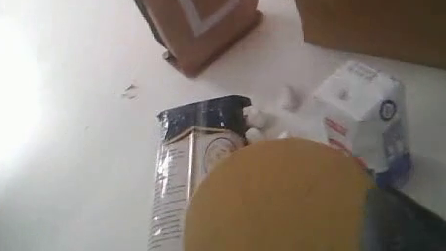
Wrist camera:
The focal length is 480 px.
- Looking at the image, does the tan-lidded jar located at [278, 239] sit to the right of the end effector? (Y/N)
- Y.
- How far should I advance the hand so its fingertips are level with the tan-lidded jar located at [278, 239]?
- 7.4 centimetres along the approach axis.
